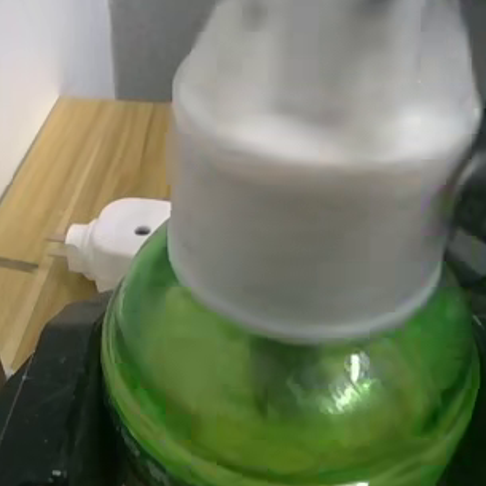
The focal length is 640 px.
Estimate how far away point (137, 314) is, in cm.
6.5
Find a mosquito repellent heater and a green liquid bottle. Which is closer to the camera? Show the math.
Mosquito repellent heater: pixel (125, 235), depth ≈ 35.7 cm
Green liquid bottle: pixel (289, 423), depth ≈ 5.8 cm
Comparison: 5.8 < 35.7
Closer: green liquid bottle
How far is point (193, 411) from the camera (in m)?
0.060
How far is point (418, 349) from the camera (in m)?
0.061
